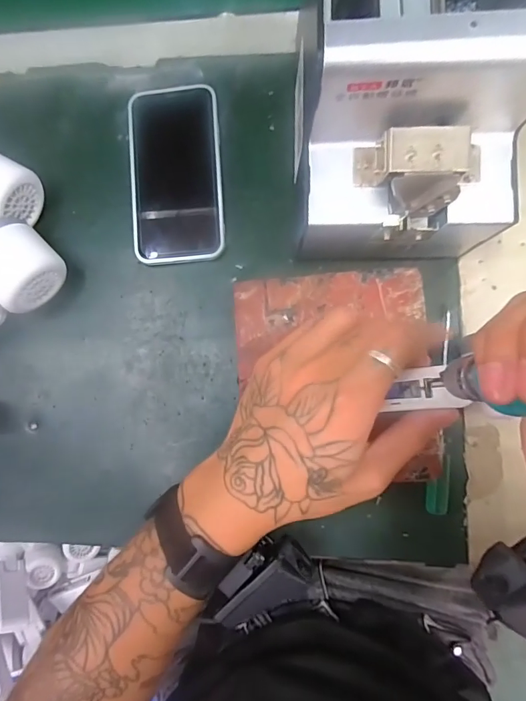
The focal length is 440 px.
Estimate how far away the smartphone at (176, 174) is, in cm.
35.9
